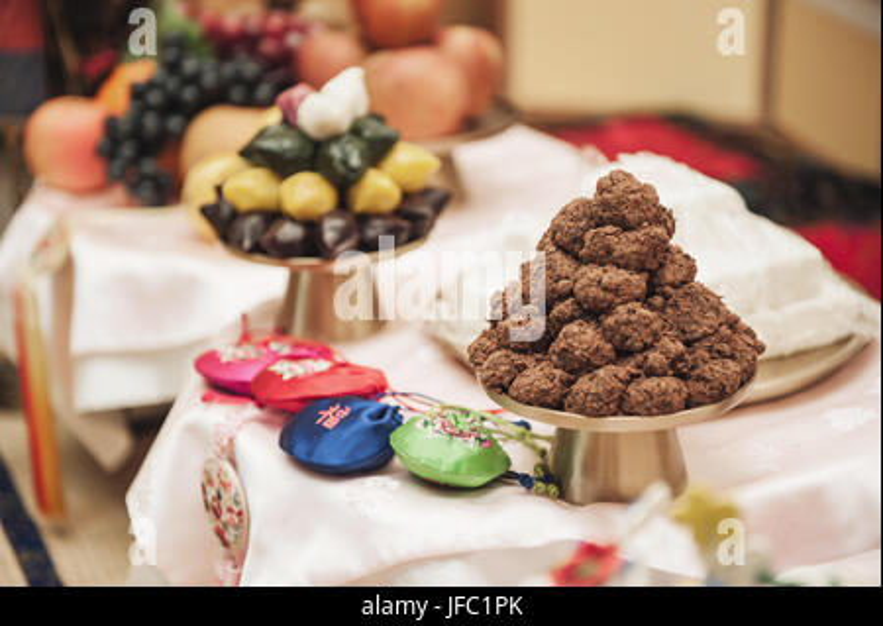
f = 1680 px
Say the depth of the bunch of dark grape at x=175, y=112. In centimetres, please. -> Close to 190.3 cm.
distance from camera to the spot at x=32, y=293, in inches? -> Roughly 74.4 in from the viewpoint.
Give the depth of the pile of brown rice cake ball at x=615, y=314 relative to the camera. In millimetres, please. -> Roughly 1118 mm from the viewpoint.
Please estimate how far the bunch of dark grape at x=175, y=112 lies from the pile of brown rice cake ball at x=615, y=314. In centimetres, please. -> The distance is about 91.7 cm.
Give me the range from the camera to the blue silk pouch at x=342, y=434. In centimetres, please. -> I'd say 122.2 cm.
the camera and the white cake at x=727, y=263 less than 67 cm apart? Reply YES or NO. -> NO
